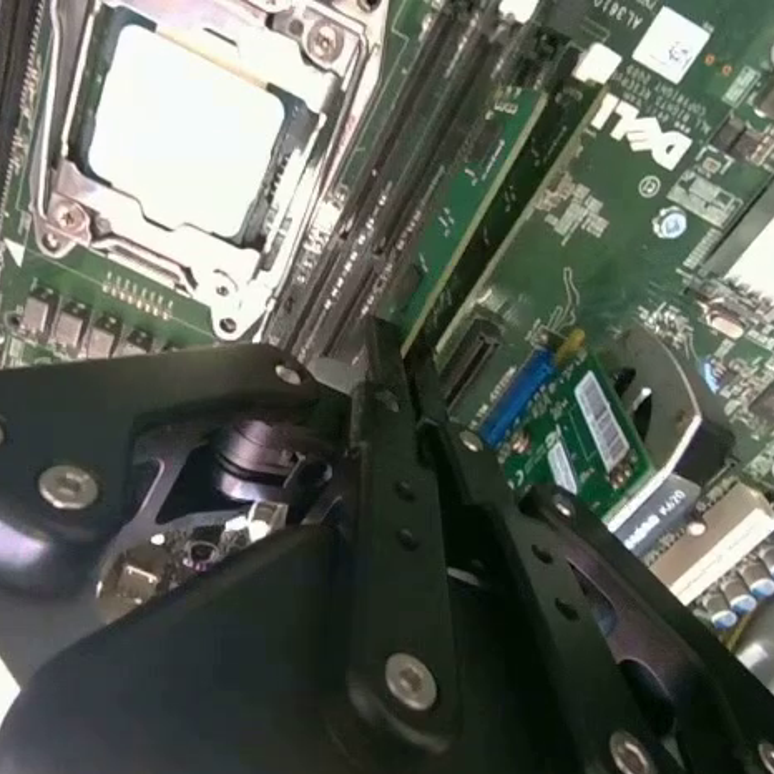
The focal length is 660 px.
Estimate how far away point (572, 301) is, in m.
0.183
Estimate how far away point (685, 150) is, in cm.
16.0
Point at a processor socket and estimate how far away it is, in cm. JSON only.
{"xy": [203, 123], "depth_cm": 16.2}
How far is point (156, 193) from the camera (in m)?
0.173
